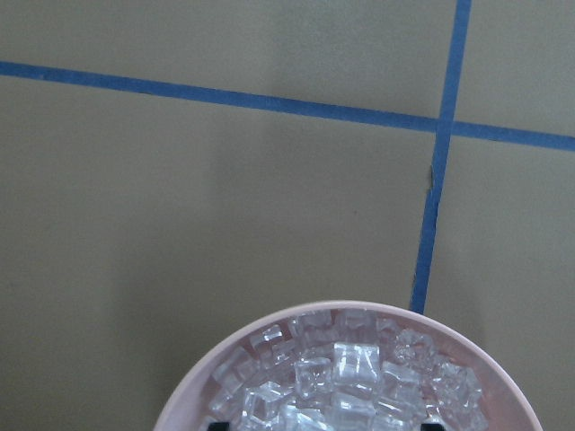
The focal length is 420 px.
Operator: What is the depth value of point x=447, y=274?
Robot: Approx. 29.3 cm
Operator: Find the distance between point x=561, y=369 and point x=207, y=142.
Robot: Approx. 29.8 cm
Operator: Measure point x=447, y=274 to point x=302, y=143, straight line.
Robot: Approx. 13.8 cm
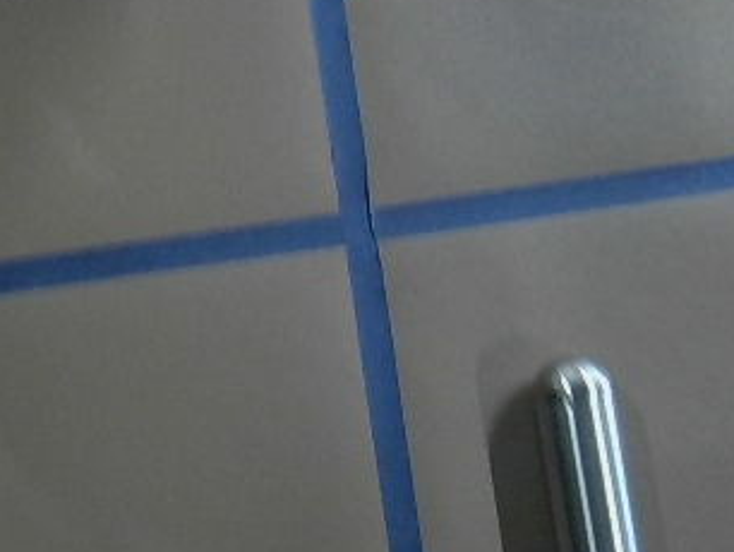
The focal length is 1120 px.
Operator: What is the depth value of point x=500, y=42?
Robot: Approx. 33.4 cm
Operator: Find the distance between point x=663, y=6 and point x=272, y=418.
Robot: Approx. 16.6 cm
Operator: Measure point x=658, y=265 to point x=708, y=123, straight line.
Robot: Approx. 4.4 cm
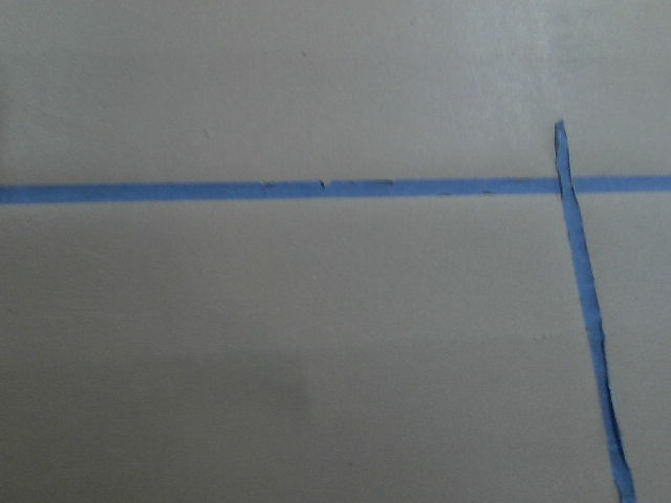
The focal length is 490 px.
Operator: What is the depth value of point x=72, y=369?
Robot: Approx. 22.2 cm
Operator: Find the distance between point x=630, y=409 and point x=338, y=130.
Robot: Approx. 20.8 cm
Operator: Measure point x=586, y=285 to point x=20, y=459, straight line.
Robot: Approx. 28.4 cm
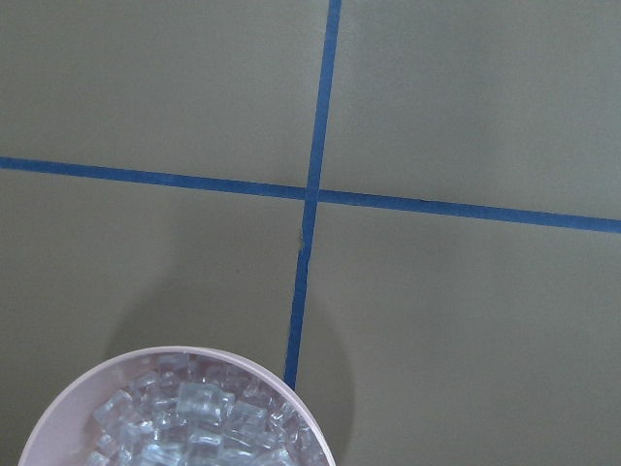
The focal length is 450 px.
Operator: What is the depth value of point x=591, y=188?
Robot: Approx. 34.8 cm
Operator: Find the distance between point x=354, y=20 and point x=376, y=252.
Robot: Approx. 19.2 cm
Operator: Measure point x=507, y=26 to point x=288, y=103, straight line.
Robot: Approx. 18.7 cm
